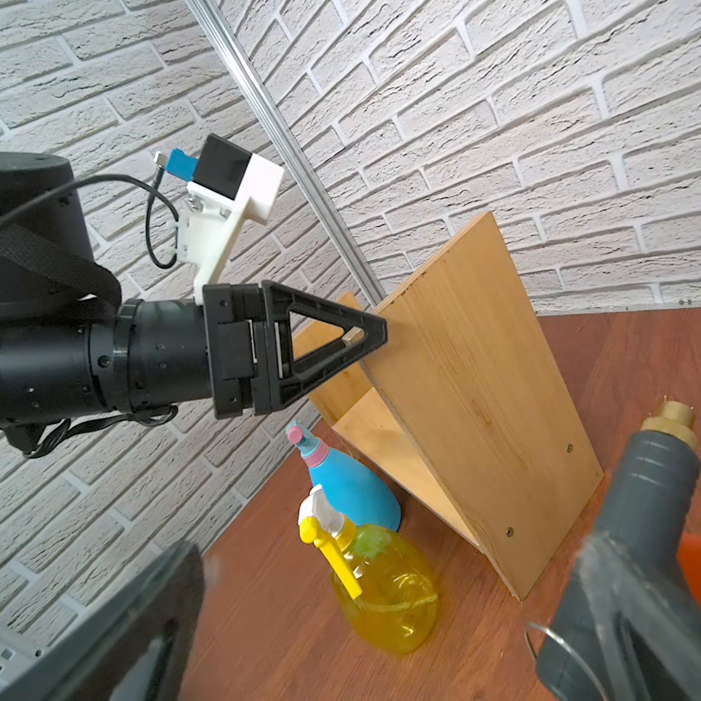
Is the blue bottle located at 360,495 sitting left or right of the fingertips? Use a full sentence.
The blue bottle located at 360,495 lies to the gripper's left.
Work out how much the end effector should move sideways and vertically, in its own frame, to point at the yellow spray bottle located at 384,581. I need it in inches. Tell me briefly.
You'd move 0.6 inches left and 10.9 inches down.
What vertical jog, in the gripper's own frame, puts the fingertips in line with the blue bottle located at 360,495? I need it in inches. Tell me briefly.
Move 11.7 inches down.
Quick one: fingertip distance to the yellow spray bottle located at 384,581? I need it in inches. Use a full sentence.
The Euclidean distance from the gripper fingertips to the yellow spray bottle located at 384,581 is 13.1 inches.
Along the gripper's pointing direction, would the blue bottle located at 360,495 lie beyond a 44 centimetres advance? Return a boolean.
False
